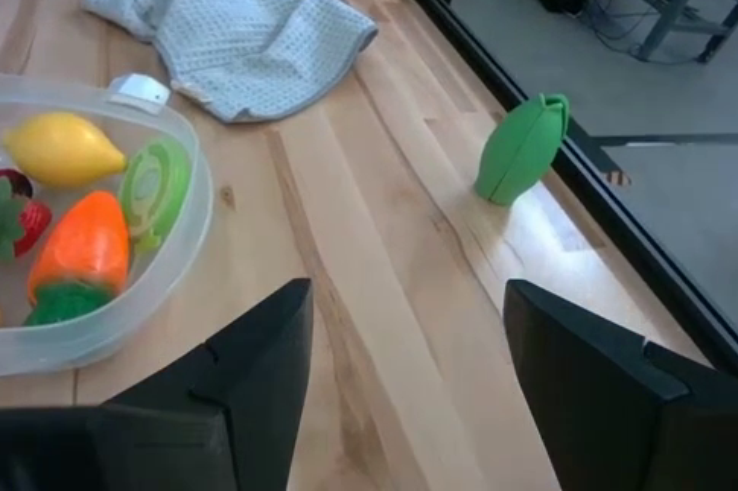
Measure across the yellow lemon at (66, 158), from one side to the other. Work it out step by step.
Real size ≈ 4.3 cm
Opposite edges: (50, 113), (76, 186)
Size in pixels = √((76 − 50)² + (186 − 113)²) = 77 px
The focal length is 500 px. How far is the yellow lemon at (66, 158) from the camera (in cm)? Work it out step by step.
Distance = focal length × real size / size in pixels = 500 × 4.3 / 77 = 27.9 cm
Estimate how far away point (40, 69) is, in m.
0.381
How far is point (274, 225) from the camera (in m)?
0.324
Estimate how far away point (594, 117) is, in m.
2.478
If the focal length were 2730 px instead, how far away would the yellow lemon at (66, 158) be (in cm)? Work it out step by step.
Distance = focal length × real size / size in pixels = 2730 × 4.3 / 77 = 152.5 cm
